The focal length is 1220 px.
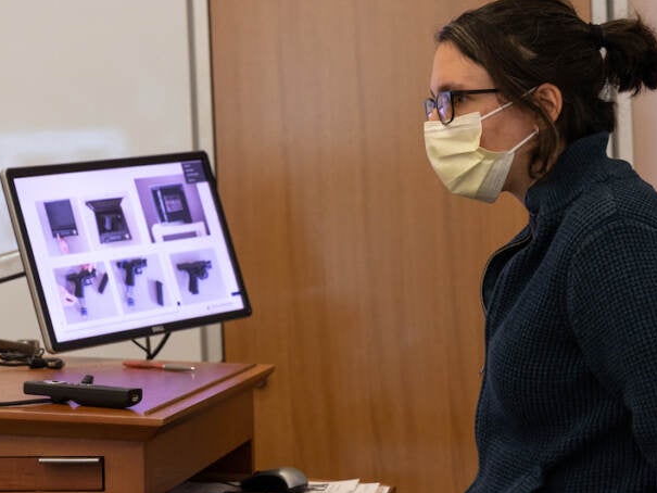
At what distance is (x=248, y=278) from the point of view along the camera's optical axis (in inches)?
120

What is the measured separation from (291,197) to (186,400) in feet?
4.21

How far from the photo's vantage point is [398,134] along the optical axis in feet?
9.86

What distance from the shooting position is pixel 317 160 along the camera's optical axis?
303 centimetres

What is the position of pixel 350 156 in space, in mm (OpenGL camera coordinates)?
(53, 221, -3020)

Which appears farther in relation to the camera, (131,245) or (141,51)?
(141,51)

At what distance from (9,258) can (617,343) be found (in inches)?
52.4

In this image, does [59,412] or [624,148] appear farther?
[624,148]

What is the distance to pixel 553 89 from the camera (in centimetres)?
162

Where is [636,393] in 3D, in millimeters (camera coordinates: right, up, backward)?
(333, -159, -1333)

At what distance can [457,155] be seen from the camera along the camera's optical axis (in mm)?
1734

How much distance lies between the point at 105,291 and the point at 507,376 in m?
0.87

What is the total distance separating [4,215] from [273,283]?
729mm

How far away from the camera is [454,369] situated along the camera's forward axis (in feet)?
9.84

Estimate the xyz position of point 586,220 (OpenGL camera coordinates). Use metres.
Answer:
(0.30, 0.03, -1.42)

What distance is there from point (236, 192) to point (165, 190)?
84 cm

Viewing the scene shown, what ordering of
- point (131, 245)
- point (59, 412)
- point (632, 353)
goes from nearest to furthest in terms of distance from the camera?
point (632, 353)
point (59, 412)
point (131, 245)

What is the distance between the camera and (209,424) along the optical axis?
1.98 m

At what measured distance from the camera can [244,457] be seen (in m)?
2.26

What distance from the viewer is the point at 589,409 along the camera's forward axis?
1.43 m

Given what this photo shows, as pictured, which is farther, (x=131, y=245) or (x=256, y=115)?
(x=256, y=115)

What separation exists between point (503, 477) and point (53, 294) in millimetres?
879

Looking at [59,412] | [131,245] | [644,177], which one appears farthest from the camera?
[644,177]
